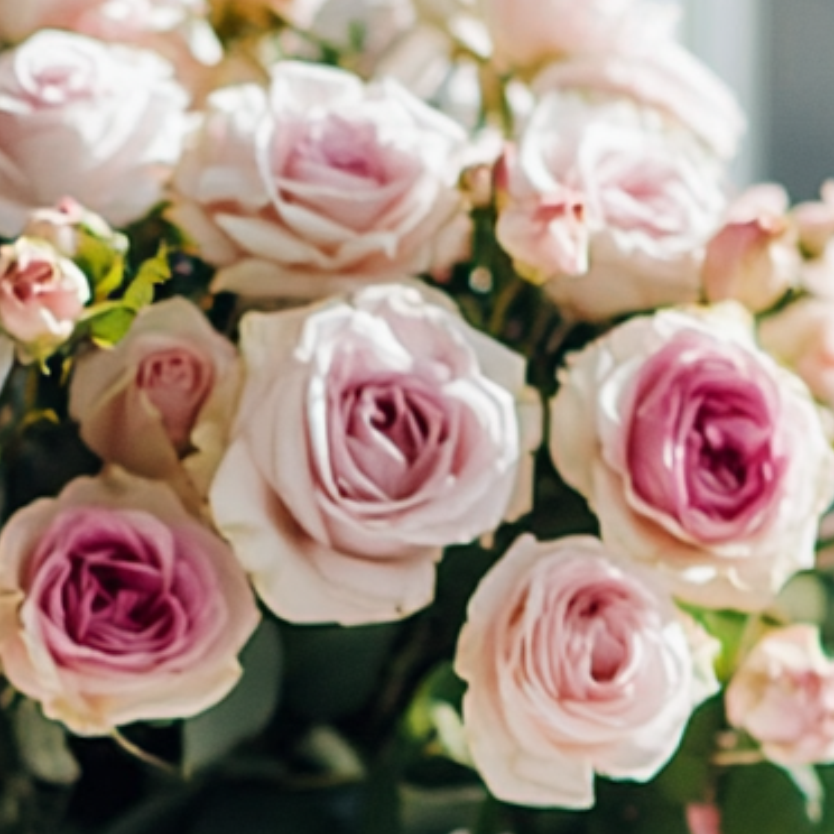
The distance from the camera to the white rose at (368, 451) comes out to 108.0 cm.
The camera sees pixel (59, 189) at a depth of 114.2 cm.
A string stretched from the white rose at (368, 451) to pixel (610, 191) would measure 11.4 cm.
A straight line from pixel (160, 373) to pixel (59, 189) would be 6.3 cm long.
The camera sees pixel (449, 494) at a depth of 107.7 cm.
